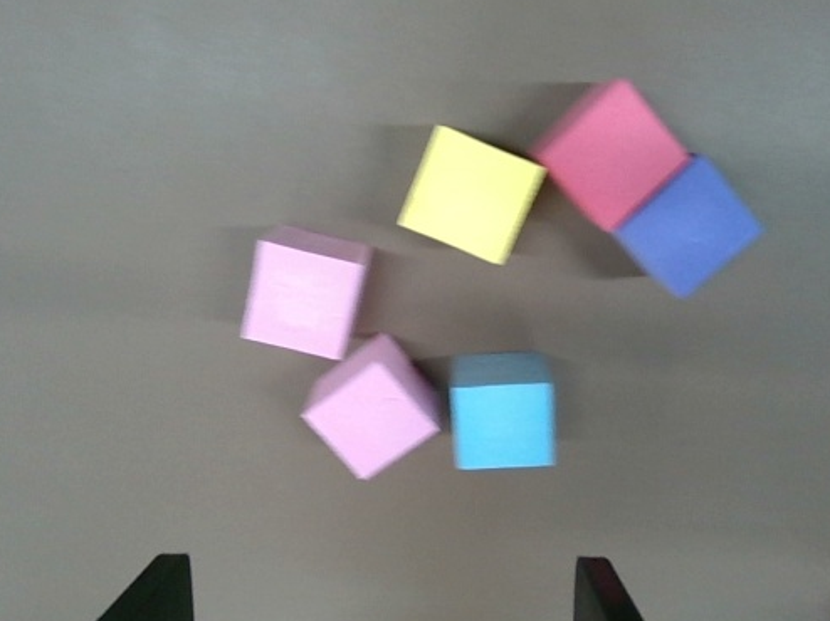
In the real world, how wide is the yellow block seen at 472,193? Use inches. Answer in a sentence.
The yellow block seen at 472,193 measures 2.6 inches across.
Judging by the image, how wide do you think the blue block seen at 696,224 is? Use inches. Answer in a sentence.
The estimated width of the blue block seen at 696,224 is 2.6 inches.
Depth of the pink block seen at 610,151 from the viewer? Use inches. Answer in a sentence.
The distance from the camera to the pink block seen at 610,151 is 14.2 inches.
